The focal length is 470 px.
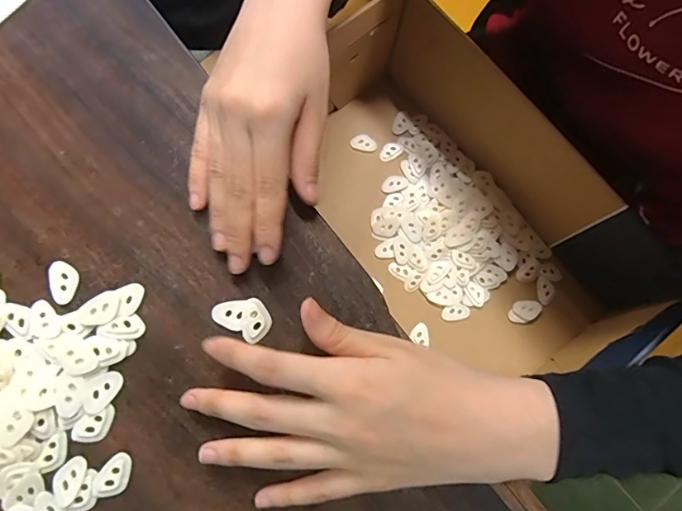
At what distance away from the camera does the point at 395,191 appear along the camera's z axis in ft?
1.478

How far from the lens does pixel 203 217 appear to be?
0.299 meters

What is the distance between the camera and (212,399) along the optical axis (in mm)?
262

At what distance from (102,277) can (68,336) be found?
0.038m

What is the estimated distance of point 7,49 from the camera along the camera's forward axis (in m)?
0.320

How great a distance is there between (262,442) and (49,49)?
0.960 feet

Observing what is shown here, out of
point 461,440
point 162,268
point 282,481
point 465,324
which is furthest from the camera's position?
point 465,324

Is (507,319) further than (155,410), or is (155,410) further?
(507,319)

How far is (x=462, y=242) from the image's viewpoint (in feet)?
1.427

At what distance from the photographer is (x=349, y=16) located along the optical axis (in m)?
0.360

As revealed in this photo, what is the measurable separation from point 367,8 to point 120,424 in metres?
0.339

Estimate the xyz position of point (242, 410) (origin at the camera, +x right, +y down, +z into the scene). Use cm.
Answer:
(-5.2, 8.2, 25.3)

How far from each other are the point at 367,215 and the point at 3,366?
0.978 feet

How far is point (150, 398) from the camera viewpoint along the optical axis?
0.928 feet

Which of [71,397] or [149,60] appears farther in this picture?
[149,60]

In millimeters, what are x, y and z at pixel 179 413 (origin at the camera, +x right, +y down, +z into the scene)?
(-94, 92, 282)

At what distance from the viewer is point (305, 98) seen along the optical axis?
270 millimetres

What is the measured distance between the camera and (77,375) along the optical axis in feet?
0.919

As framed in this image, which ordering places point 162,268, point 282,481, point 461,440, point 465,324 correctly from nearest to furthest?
point 461,440, point 282,481, point 162,268, point 465,324

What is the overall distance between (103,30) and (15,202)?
12.8cm

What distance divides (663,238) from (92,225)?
47.4 cm

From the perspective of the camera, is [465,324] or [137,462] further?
[465,324]

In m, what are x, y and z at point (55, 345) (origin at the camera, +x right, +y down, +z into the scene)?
(-0.166, 0.053, 0.283)
